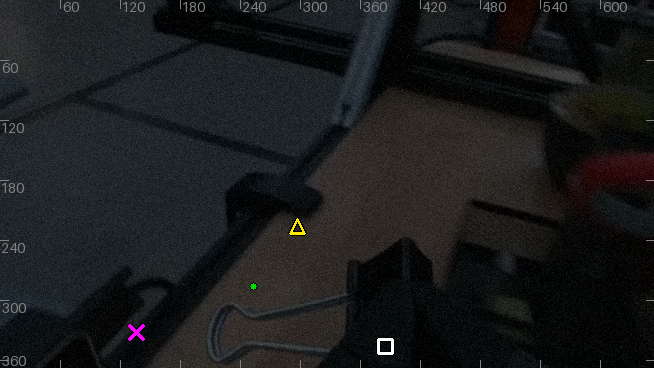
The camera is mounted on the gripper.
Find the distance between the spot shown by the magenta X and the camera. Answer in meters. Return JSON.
{"estimate_m": 0.250}
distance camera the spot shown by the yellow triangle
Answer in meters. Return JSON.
{"estimate_m": 0.327}
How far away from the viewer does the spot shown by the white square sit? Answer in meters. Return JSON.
{"estimate_m": 0.072}
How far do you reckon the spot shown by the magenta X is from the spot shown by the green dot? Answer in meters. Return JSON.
{"estimate_m": 0.063}
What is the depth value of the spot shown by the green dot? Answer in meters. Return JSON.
{"estimate_m": 0.281}
